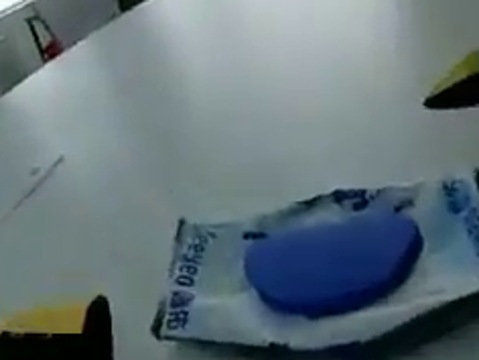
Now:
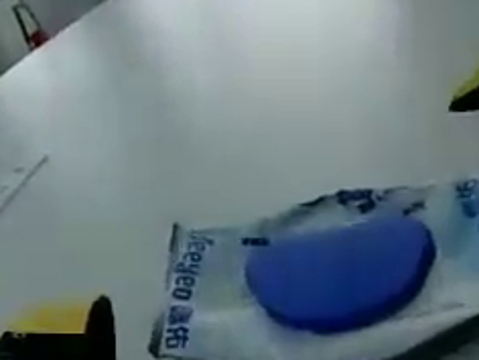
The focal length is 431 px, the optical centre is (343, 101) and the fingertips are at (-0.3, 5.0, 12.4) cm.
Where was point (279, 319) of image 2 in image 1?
[273, 304]
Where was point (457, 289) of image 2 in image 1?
[440, 278]
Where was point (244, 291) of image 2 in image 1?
[242, 279]
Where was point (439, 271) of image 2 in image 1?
[425, 263]
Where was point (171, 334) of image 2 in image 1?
[172, 317]
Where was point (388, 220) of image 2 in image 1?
[379, 216]
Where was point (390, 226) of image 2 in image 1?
[380, 222]
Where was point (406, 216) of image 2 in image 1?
[397, 213]
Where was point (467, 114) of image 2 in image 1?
[447, 114]
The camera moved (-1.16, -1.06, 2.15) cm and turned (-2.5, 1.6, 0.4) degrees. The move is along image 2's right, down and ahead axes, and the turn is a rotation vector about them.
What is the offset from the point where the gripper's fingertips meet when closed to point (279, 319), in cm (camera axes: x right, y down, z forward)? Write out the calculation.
In image 1: (273, 304)
Lens distortion: too large to triangulate
Depth ≈ 20.9 cm
Right of the camera ≈ -3.4 cm
Down from the camera ≈ 11.7 cm
Offset = (right, down, depth) − fingertips = (-3.4, 11.7, 20.9) − (-0.3, 5.0, 12.4) = (-3.1, 6.7, 8.5) cm
Would closing now pinch that exact spot? no
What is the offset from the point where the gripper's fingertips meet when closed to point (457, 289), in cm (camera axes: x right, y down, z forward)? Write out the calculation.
In image 1: (440, 278)
Lens distortion: too large to triangulate
Depth ≈ 20.3 cm
Right of the camera ≈ 5.9 cm
Down from the camera ≈ 9.7 cm
Offset = (right, down, depth) − fingertips = (5.9, 9.7, 20.3) − (-0.3, 5.0, 12.4) = (6.2, 4.7, 7.9) cm
Would closing now pinch that exact spot? no
